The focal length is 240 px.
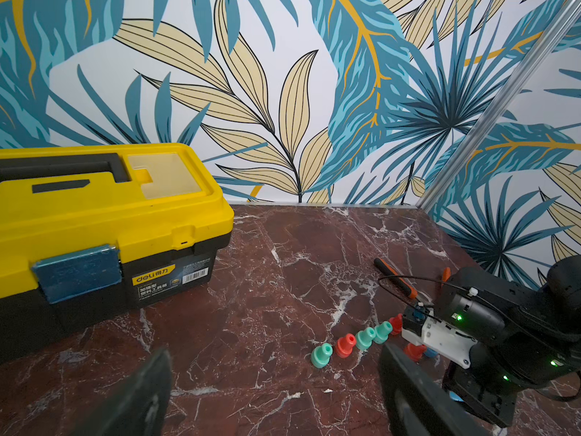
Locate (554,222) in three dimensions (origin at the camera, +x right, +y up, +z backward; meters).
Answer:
(0.683, -0.011, -0.677)

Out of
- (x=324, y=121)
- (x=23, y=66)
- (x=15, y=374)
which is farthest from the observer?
(x=324, y=121)

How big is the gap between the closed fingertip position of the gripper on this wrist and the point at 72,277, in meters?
0.252

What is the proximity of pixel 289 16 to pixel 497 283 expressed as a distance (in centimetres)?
49.7

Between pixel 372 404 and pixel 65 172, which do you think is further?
pixel 372 404

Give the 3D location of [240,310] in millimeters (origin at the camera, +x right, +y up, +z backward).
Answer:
(-86, -146, -411)

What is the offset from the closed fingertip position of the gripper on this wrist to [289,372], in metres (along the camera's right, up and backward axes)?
(0.004, -0.167, -0.271)

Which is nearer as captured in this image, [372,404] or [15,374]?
[15,374]

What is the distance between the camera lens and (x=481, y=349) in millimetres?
333

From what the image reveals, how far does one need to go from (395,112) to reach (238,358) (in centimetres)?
65.8

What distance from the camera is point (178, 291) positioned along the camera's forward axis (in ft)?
1.254

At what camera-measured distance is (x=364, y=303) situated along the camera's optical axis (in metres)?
0.514

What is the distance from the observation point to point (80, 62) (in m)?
0.366

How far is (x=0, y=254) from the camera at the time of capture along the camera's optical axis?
0.191 metres

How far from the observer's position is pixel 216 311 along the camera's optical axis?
1.297ft

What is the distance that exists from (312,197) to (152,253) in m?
0.533

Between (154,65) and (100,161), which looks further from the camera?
(154,65)

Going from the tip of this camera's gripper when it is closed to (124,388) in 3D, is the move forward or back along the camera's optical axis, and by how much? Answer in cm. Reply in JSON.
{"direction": "back", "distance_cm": 2.6}

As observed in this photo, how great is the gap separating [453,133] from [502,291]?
676 millimetres

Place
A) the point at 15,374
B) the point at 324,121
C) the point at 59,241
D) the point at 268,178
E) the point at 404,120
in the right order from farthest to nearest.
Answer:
the point at 404,120, the point at 268,178, the point at 324,121, the point at 15,374, the point at 59,241

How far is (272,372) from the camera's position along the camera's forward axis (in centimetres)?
35.8

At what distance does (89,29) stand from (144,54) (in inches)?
2.90

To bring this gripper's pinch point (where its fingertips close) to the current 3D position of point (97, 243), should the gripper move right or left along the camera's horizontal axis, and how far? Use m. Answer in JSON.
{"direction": "left", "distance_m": 0.192}

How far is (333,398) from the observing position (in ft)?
1.189

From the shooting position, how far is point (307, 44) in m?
0.482

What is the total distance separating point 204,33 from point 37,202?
35.0 centimetres

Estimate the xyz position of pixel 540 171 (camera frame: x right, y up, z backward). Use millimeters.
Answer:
(671, 117, -700)
